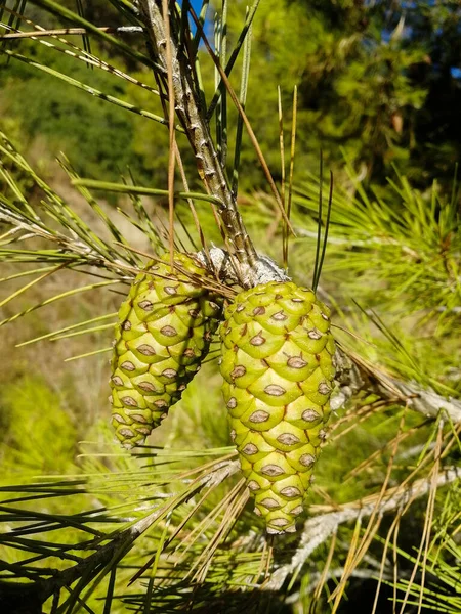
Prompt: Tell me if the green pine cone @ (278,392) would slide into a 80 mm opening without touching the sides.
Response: Yes.

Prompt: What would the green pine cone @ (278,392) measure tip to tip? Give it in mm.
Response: Probably 90 mm.

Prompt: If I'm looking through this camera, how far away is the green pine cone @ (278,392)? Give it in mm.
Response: Looks like 218 mm.

